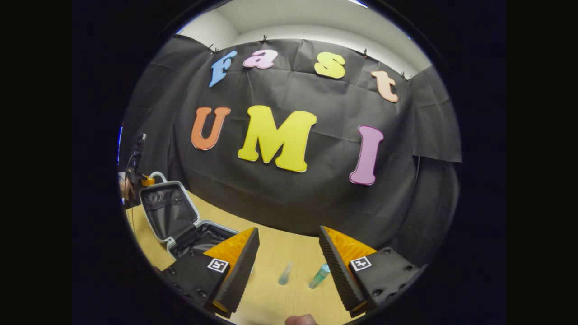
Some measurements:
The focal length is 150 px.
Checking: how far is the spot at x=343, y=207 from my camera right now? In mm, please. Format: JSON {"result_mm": 760}
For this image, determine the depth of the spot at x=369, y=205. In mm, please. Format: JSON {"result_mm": 739}
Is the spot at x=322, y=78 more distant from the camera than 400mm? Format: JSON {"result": true}
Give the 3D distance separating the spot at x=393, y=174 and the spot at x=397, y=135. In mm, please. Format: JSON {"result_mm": 268}
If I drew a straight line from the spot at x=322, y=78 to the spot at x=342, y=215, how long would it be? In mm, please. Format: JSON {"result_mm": 912}
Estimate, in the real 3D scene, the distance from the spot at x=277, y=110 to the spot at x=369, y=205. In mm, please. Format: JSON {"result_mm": 790}
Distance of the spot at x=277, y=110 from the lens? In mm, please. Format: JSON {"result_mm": 743}
